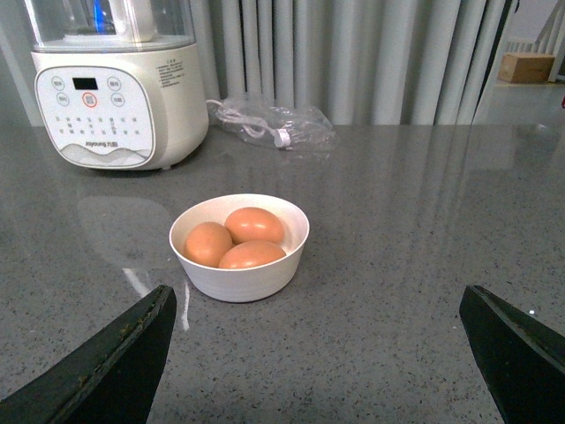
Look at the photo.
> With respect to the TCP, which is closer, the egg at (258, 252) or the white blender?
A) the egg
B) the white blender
A)
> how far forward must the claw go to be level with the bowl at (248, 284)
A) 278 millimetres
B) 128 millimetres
B)
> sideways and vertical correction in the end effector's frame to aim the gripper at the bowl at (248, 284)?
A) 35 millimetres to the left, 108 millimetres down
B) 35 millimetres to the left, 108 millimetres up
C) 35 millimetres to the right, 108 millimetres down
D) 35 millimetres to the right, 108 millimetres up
A)
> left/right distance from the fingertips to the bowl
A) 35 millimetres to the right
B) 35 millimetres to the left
B)
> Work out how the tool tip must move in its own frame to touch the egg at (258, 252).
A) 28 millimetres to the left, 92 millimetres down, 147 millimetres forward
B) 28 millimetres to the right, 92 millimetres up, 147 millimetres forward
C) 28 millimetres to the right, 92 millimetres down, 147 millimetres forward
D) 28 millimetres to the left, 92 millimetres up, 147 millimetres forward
A)
